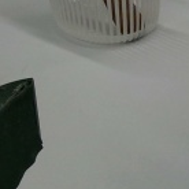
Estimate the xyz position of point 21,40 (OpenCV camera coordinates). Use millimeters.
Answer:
(-81, -62, 351)

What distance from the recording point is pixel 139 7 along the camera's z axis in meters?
0.294

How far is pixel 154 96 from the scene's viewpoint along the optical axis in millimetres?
245

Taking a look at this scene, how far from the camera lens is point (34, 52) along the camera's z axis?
0.325m

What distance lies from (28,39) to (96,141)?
0.182 m

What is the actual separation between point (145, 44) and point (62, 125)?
0.133 meters

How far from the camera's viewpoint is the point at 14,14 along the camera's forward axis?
1.349ft

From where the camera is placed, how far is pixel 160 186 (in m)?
0.180

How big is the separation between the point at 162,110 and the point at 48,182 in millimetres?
97

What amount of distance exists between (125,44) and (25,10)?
6.81 inches

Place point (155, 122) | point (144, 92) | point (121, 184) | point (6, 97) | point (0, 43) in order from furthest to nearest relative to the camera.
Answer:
point (0, 43)
point (144, 92)
point (155, 122)
point (121, 184)
point (6, 97)

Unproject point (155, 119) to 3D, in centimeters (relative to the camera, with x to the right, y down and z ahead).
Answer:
(4.7, 1.9, 22.4)

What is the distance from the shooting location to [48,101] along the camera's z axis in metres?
0.259

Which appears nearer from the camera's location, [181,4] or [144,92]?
[144,92]

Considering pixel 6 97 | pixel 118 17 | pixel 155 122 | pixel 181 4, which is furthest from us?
pixel 181 4

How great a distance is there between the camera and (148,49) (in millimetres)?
301

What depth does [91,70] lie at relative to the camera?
11.29 inches

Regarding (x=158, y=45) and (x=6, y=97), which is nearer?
(x=6, y=97)

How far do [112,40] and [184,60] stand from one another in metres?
0.079

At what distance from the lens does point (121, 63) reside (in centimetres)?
28.8

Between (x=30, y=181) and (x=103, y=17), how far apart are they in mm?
170

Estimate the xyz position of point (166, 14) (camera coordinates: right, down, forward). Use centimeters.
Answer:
(9.1, -10.1, 36.3)

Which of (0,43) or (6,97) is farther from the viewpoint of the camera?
(0,43)
